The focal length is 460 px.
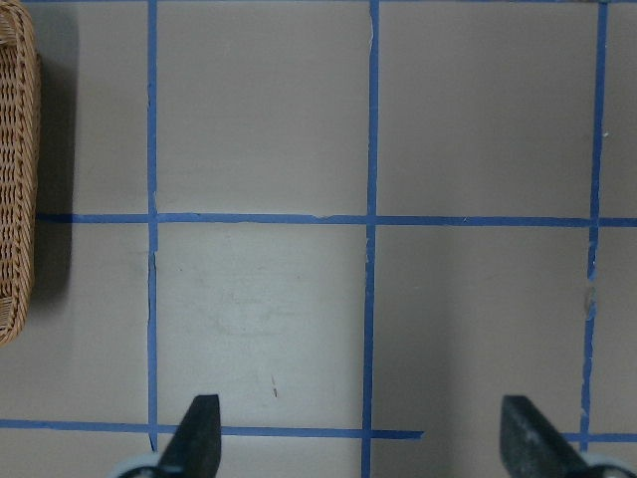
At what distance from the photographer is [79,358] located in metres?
0.516

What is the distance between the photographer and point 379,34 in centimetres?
49.4

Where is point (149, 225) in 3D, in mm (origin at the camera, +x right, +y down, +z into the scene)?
(-188, -17, 508)

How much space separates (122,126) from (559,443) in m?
0.508

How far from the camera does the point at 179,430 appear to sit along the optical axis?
12.3cm

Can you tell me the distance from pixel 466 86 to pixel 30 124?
0.444 metres

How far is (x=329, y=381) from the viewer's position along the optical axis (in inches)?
20.14

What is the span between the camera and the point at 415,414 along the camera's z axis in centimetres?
51.1

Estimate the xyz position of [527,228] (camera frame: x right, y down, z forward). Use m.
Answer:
(0.223, -0.013, 0.500)

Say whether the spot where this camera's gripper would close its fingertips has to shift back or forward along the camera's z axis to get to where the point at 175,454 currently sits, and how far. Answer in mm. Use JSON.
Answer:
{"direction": "back", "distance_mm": 48}

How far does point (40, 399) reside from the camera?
51.8 cm

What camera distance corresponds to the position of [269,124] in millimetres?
500

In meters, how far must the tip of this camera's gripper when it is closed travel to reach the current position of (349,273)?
0.347

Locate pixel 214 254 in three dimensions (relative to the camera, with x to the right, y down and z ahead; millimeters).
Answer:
(-117, 15, 508)

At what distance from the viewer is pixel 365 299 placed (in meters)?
0.507

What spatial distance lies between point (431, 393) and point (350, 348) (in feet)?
0.336

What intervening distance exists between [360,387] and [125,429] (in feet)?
0.880

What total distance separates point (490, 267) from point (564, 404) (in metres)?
0.174

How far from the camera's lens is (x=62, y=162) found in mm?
507

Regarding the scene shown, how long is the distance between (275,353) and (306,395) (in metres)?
0.059

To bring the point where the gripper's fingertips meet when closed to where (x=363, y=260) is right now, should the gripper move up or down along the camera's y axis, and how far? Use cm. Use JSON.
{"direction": "up", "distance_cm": 3.6}

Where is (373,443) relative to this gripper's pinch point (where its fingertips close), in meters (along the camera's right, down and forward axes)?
(0.046, 0.168, 0.354)
